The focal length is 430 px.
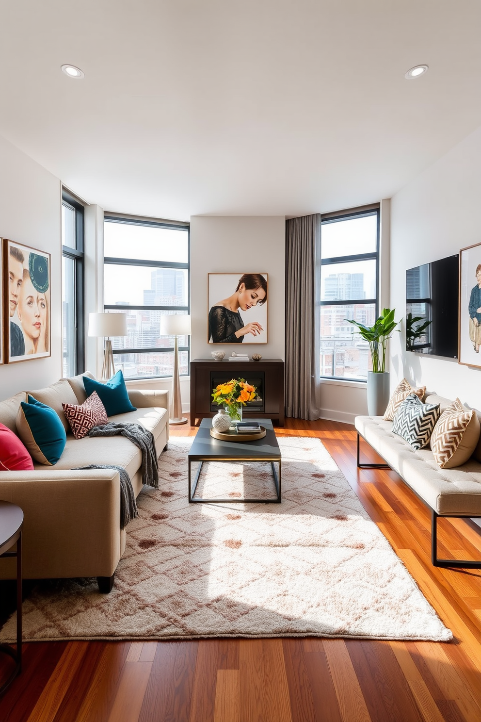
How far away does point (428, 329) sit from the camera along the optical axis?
4012 millimetres

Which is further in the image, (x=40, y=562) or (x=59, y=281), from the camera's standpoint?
(x=59, y=281)

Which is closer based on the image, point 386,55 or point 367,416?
point 386,55

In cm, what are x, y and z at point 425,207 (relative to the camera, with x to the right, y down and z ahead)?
(178, -148, 415)

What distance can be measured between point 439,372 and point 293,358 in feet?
7.98

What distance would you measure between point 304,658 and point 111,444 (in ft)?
6.21

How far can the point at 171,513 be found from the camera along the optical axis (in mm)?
3004

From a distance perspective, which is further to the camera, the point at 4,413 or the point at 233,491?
the point at 233,491

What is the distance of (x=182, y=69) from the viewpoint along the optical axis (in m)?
2.49

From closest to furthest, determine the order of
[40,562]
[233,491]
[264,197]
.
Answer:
[40,562] < [233,491] < [264,197]

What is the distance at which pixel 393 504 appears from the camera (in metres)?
3.17

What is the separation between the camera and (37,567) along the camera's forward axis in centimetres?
202

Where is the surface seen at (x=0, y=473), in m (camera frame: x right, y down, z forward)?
(-1.14, 0.54, 2.05)

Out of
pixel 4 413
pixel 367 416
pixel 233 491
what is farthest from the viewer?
pixel 367 416

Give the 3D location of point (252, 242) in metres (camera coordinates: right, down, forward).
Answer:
(0.17, -1.62, 5.91)

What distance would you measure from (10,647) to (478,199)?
3.86 meters

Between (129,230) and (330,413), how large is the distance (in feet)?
12.3

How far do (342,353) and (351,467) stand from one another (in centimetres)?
222

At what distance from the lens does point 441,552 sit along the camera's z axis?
251 cm

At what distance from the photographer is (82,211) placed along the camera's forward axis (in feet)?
17.7

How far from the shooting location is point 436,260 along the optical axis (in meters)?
3.85

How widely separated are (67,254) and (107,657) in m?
4.37

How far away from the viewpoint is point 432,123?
316cm
